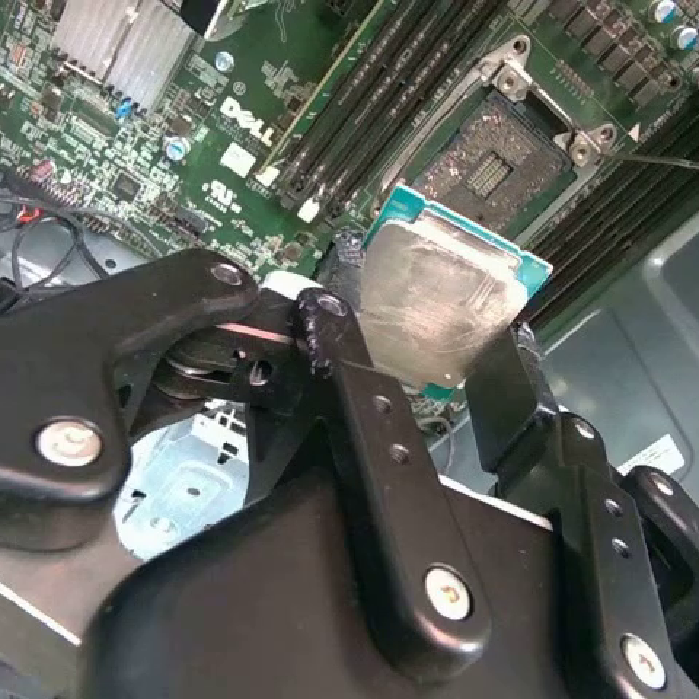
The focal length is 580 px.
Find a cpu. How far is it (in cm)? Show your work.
Location: (436, 305)
Edge pixels: (362, 260), (496, 334)
Size in pixels = √((496 - 362)² + (334 - 260)²) = 153 px
Actual size ≈ 4.0 cm
Distance from the camera = focal length · actual size / size in pixels = 580 · 4.0 / 153 = 15.2 cm
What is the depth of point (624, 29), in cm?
23.3
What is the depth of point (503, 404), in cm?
13.6
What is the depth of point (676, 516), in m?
0.10
